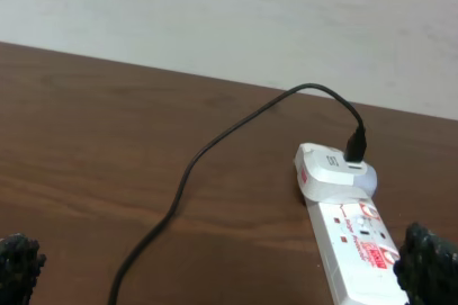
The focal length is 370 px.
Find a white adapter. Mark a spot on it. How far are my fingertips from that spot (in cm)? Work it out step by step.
Where the fingertips would meet: at (207, 266), depth ≈ 9.5 cm
White adapter: at (338, 182), depth ≈ 33.6 cm
Forward = object depth − fingertip depth = 33.6 − 9.5 = 24.1 cm
Right of the fingertips ≈ 12.0 cm
Down from the fingertips ≈ 1.2 cm
Total distance = √(forward² + right² + down²) = √(24.1² + 12.0² + 1.2²) = 26.9 cm
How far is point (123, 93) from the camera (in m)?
0.519
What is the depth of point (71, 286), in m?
0.258
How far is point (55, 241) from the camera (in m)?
0.289
